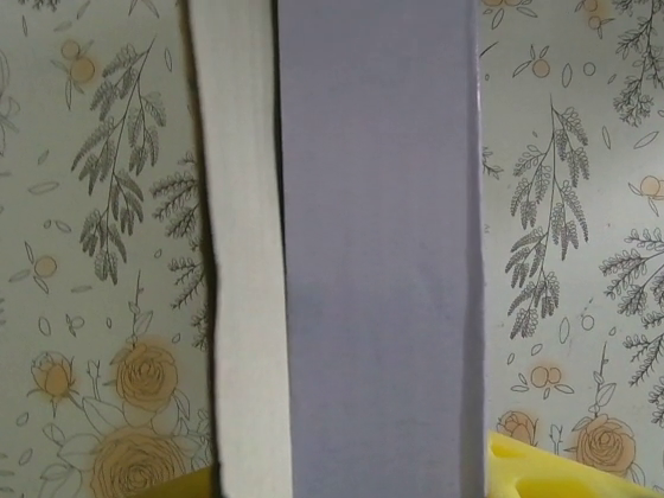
gripper-frame offset to the lavender paper box seen at (380,285)? Report lengths in inches. left: 0.1, then up: 1.8, then back: 0.7
